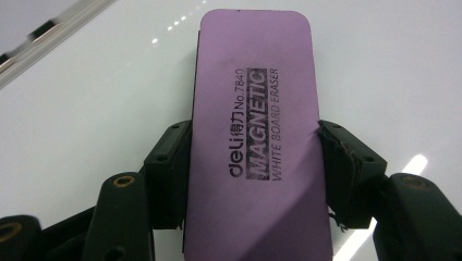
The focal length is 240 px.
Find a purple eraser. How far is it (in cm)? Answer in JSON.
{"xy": [257, 219], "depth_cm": 7.6}
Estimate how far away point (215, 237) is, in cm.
7.4
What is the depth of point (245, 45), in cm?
9.3
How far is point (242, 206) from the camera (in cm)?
7.6
